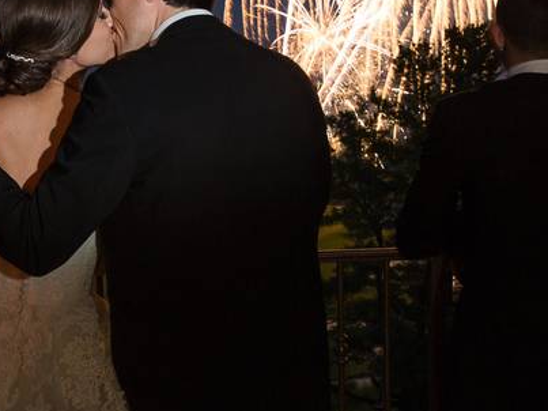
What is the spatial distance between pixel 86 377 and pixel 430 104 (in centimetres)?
3012

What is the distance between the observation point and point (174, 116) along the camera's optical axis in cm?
183

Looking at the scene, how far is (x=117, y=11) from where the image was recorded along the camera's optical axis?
2.09m

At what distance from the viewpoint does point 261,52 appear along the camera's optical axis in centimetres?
202

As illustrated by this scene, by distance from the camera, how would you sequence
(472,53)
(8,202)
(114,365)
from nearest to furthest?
(8,202) → (114,365) → (472,53)

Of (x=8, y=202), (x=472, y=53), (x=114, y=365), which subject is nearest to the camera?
(x=8, y=202)

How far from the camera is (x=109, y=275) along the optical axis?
1920 millimetres

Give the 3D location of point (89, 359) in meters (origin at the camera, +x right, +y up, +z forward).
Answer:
(-0.41, -0.34, 2.28)

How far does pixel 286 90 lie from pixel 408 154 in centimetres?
3027

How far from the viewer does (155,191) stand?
1849 mm

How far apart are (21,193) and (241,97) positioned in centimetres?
44

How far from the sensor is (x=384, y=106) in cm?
3284

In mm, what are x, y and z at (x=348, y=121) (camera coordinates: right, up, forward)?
(2379, 2669, 32795)

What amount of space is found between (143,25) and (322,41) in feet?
39.5

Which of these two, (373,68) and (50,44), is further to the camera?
(373,68)

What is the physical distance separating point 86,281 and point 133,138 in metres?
0.68

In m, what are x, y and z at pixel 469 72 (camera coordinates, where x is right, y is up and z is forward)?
(5.76, 3.91, 30.38)

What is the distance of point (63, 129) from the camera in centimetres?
221

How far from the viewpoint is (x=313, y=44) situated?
14.5 metres

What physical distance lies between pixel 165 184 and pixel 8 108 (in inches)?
20.3

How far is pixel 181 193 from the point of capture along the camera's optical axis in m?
1.86

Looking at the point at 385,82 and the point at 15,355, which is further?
the point at 385,82
